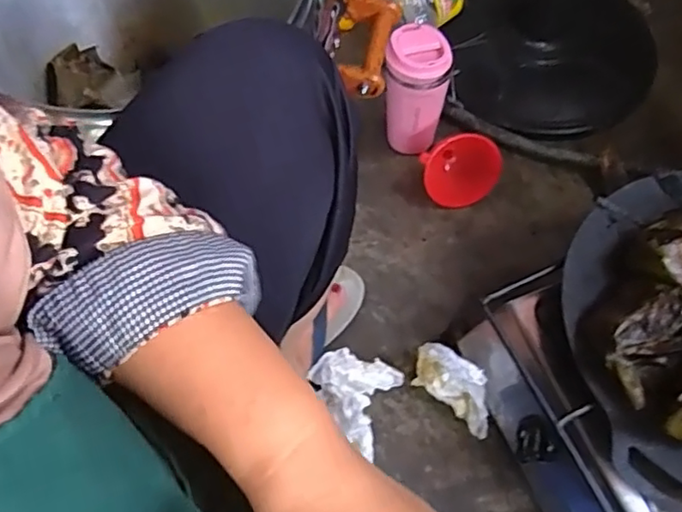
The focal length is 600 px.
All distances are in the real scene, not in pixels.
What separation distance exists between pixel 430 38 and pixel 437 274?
30.9 centimetres

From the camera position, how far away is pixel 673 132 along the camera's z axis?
0.895m

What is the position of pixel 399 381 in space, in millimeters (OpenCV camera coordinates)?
(72, 152, 742)

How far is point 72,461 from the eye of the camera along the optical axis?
0.727 ft

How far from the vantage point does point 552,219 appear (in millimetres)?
845

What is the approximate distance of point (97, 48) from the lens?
83.2cm

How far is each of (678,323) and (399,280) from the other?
337 millimetres

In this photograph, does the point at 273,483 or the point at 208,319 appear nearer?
the point at 273,483

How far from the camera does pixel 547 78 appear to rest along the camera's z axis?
93.6 centimetres

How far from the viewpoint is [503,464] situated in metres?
0.703

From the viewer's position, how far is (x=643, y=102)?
3.001 feet

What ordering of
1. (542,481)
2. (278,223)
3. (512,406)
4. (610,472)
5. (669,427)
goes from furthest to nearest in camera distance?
(542,481) → (512,406) → (610,472) → (669,427) → (278,223)

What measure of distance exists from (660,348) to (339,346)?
14.10 inches

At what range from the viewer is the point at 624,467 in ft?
1.817

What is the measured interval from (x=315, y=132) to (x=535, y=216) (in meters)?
0.544

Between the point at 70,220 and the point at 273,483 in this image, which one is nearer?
the point at 273,483

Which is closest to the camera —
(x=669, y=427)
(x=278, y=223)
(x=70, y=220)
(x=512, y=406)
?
(x=70, y=220)

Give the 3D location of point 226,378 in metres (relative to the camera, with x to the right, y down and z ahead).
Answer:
(-0.050, 0.053, 0.265)

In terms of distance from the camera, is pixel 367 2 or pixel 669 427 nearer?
pixel 669 427

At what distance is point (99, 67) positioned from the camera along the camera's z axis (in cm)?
82.7

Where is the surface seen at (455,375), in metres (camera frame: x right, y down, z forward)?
(0.130, 0.135, 0.690)

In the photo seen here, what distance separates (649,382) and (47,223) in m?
0.541

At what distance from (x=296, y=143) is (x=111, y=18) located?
58.1cm
